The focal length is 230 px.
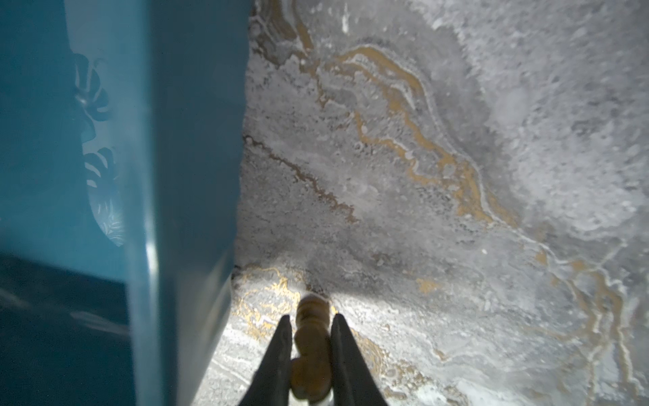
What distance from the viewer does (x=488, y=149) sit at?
89mm

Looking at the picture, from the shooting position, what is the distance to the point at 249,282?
0.112 meters

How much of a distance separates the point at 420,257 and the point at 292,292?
0.062 meters

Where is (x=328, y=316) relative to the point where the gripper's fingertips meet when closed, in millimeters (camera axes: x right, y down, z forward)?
(6, 1, 10)

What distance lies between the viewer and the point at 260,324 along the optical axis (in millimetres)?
118

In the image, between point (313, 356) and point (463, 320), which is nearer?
point (313, 356)

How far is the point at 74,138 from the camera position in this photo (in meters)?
0.096

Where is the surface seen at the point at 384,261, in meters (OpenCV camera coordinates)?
(0.032, 0.027, 0.104)

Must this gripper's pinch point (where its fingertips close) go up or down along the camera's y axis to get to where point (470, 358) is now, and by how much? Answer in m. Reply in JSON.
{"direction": "down", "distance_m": 0.024}

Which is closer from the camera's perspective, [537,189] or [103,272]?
[537,189]

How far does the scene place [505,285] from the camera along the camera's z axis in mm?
102

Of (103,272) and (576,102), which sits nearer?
(576,102)

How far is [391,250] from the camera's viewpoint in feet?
0.336

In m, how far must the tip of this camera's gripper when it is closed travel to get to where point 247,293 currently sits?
0.040

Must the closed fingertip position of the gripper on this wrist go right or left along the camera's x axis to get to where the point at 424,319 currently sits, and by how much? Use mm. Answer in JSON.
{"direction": "right", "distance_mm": 53}

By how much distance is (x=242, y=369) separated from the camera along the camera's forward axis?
127 millimetres

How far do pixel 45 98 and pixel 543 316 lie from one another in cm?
23.5

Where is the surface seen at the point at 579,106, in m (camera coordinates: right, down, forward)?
(0.098, -0.031, 0.083)

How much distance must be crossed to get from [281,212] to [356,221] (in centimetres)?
3.3

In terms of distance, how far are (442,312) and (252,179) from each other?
0.106 metres

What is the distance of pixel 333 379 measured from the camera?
0.258ft

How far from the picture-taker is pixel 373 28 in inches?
3.21

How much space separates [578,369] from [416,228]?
0.108 metres

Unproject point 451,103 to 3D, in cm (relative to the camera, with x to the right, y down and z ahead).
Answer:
(5.2, -3.4, 8.6)

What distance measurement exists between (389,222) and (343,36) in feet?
0.231
